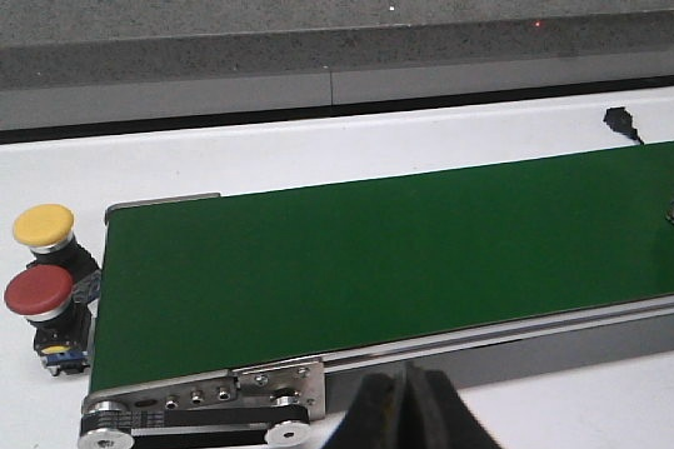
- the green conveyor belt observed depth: 39.8 centimetres
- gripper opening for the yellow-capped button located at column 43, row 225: 3.7 centimetres
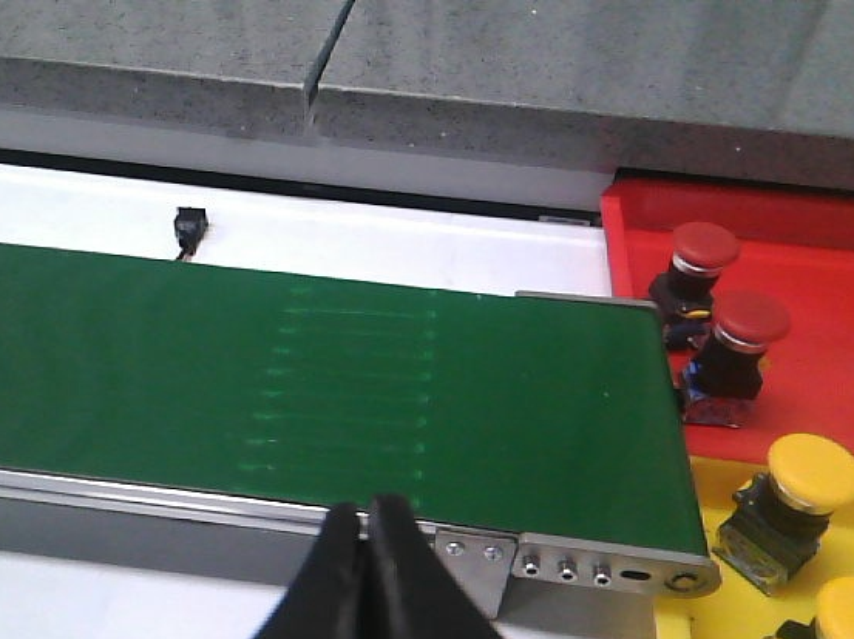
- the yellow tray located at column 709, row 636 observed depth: 35.3 centimetres
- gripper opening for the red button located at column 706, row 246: 3.6 centimetres
